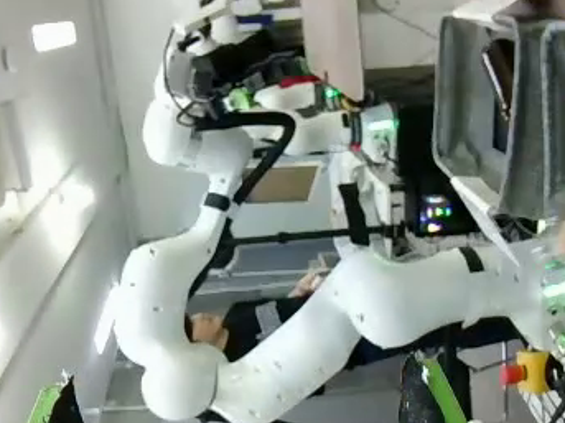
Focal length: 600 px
How far away from the viewer does point 559,199 sit? In centimetres, please. Reply in plain English. -> Approximately 51.0 cm.
Of point 562,353 and point 160,272, which has the smaller depth? Reply in plain English. -> It's point 562,353.
What's the depth to point 221,399? In centimetres, please. Reply in plain English. -> It's 81.1 cm away.
What's the depth to point 233,395? In centimetres, please. Reply in plain English. -> Roughly 80.5 cm from the viewpoint.
camera to point 460,313 distance pls
In centimetres, please. Reply in plain English. -> 77.7 cm, roughly.
Find the depth of point 550,285. In centimetres, please. Reply in plain English. -> Point 550,285 sits about 75.0 cm away.
